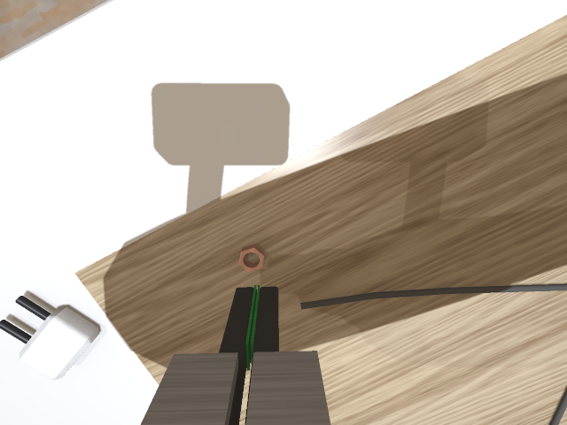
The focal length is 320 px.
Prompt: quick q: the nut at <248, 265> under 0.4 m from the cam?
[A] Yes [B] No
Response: A

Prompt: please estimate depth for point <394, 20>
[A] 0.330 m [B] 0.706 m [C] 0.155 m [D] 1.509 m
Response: C

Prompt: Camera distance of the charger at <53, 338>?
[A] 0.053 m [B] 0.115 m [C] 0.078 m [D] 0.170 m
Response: D

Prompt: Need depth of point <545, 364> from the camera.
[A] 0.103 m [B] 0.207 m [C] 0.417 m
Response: B

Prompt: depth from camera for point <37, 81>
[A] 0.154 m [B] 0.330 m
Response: A

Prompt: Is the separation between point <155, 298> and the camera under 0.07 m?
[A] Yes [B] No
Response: B

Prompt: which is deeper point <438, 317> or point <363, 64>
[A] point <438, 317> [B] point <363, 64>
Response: A

